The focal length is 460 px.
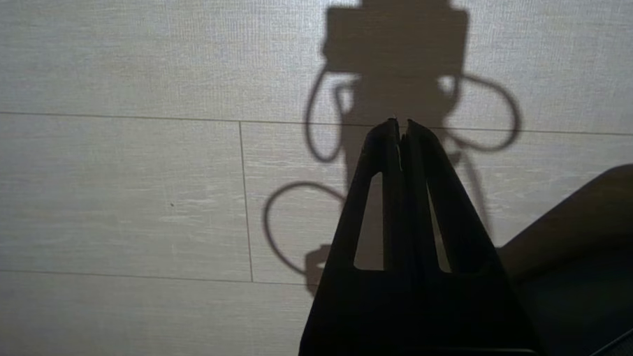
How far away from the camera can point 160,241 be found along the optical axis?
1.747 feet

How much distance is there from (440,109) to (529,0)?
0.12m

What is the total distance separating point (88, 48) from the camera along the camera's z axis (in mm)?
447

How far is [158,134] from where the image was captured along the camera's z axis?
47.6 centimetres

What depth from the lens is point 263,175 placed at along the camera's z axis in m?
0.48

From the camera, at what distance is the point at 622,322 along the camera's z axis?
0.30m

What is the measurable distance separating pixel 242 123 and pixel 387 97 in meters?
0.15

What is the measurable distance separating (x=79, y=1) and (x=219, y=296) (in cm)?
34.5

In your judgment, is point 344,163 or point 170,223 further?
point 170,223

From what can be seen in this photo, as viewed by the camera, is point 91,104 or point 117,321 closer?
point 91,104

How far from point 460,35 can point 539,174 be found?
0.548 feet

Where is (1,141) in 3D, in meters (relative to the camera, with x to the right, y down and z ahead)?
(-0.329, -0.039, 0.504)

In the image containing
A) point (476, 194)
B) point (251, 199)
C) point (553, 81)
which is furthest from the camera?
point (251, 199)

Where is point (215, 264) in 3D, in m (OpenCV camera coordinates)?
(-0.114, 0.099, 0.537)

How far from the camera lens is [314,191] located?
1.576ft

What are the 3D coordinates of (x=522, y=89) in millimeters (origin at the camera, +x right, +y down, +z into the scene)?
(197, -84, 411)

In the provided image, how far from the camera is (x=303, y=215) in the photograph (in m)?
0.49

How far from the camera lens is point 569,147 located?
0.43 metres

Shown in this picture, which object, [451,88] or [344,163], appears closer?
[451,88]

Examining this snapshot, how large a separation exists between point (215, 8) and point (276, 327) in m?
0.37

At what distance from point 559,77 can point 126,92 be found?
0.42m

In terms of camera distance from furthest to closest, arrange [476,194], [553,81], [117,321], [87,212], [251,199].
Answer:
[117,321]
[87,212]
[251,199]
[476,194]
[553,81]

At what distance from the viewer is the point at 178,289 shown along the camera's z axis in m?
0.56
